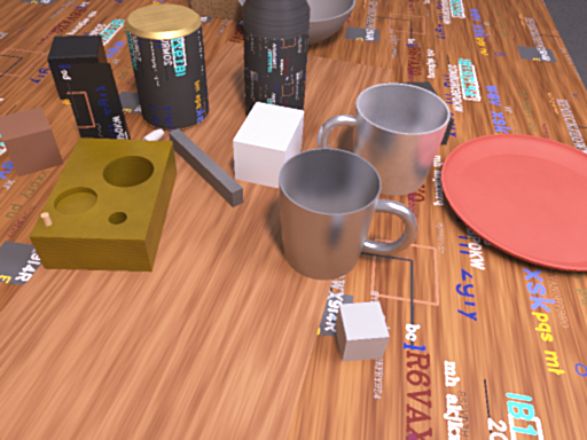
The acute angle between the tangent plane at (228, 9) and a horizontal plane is 90 deg.
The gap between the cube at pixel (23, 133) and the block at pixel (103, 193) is 2.9 centimeters.
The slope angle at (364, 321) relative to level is 0 deg.
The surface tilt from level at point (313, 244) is 86 deg.
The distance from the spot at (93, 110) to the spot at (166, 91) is 7.3 centimeters.
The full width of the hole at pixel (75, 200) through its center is 3.4 centimeters.
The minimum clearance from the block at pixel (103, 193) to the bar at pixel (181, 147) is 1.6 centimeters.
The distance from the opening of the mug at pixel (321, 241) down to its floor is 7.3 centimeters.
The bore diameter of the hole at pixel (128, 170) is 4.3 centimeters.
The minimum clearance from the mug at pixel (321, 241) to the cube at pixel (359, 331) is 4.1 centimeters.
